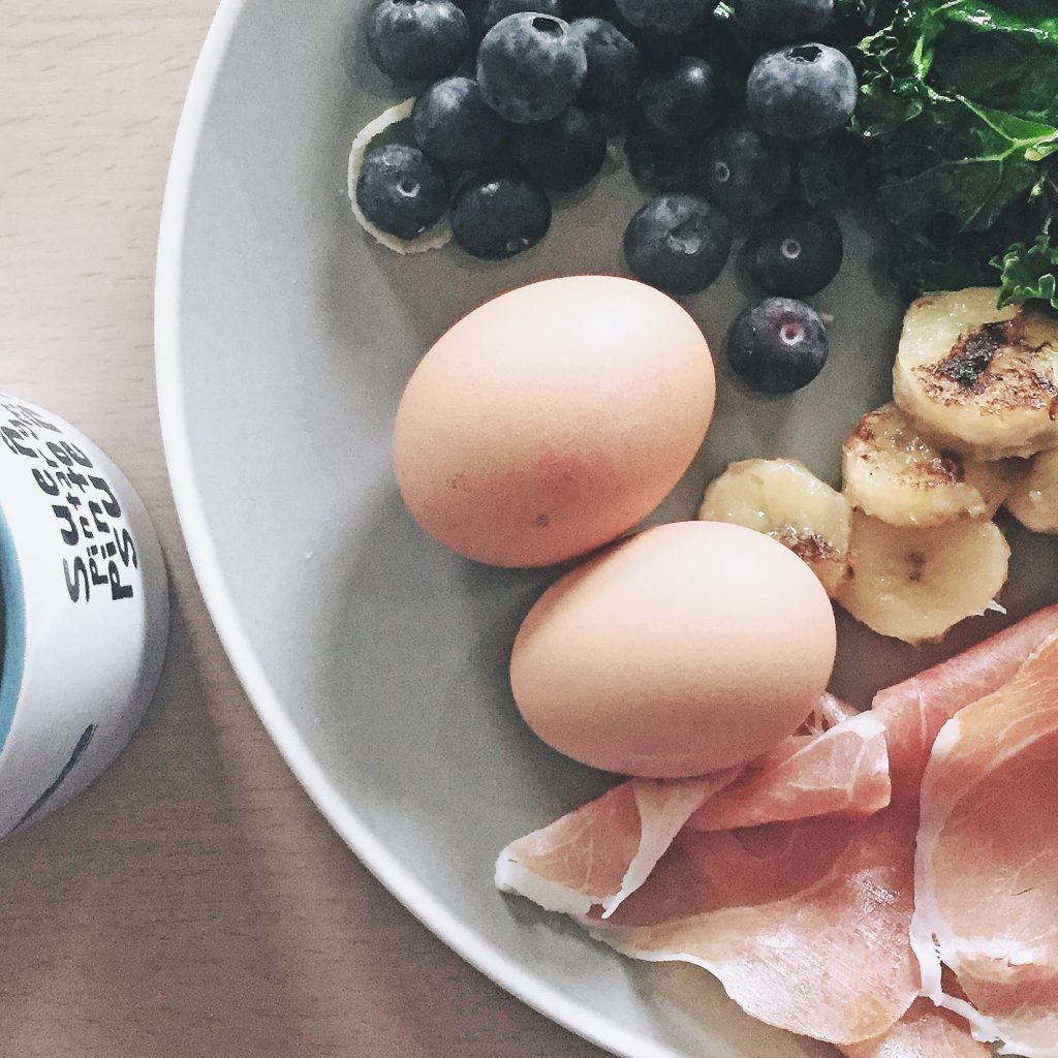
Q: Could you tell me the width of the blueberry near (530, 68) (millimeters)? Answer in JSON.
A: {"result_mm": 18}
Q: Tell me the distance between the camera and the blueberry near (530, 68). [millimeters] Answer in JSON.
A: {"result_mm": 252}
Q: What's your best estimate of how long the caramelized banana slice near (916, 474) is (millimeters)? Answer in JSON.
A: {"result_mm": 29}
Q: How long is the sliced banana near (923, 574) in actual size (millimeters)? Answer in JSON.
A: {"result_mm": 30}
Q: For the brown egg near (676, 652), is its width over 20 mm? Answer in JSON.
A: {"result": true}
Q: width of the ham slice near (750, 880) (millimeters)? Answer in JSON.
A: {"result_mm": 72}
